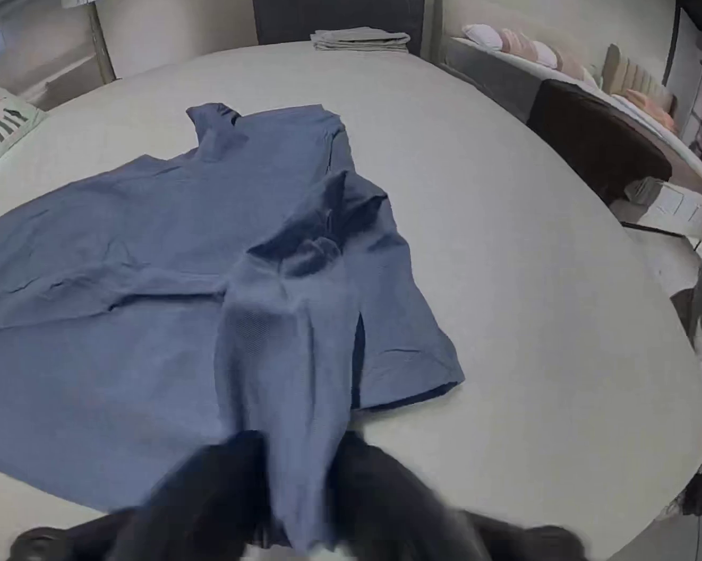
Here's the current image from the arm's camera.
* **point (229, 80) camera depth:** 52.3cm
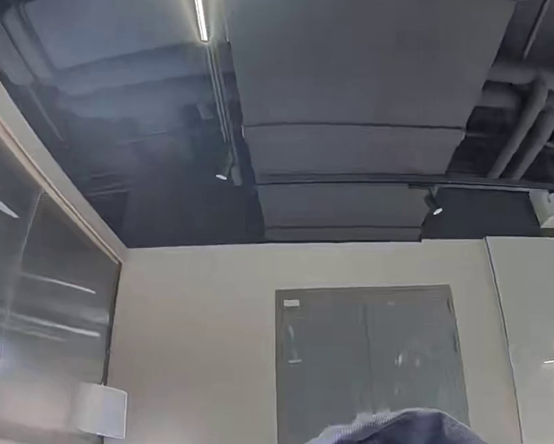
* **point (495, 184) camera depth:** 243.5cm
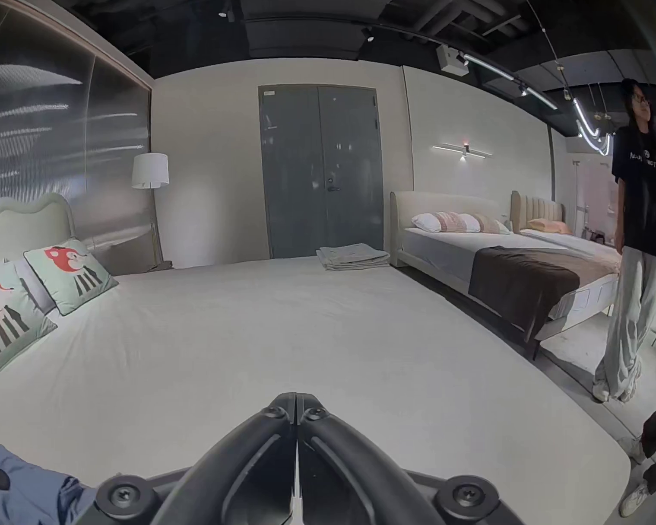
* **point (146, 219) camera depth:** 219.2cm
